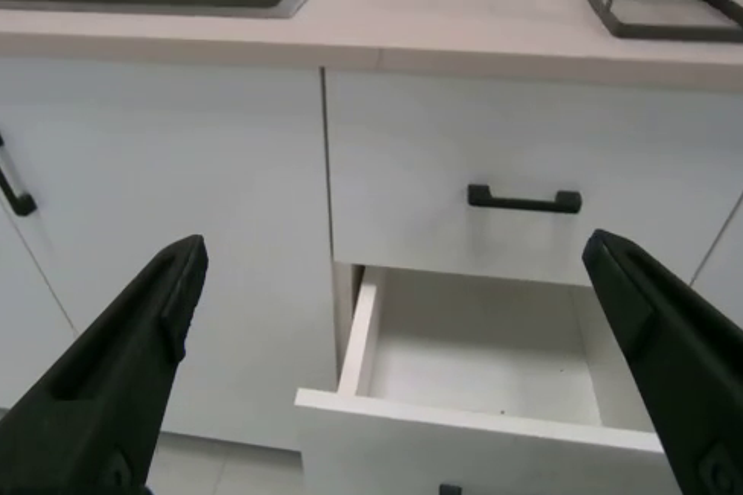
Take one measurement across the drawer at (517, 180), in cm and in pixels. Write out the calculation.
Actual size ≈ 37.6 cm
Edges: (330, 170), (741, 193)
Apparent size = √((741 − 330)² + (193 − 170)²) = 412 px
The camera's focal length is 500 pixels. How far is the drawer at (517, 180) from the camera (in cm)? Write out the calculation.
Distance = focal length × actual size ÷ apparent size = 500 × 37.6 ÷ 412 = 45.6 cm
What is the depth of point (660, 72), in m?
0.373
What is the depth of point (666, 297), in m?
0.106
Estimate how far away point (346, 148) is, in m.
0.466
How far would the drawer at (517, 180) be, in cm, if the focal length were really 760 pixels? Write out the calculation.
Distance = focal length × actual size ÷ apparent size = 760 × 37.6 ÷ 412 = 69.4 cm
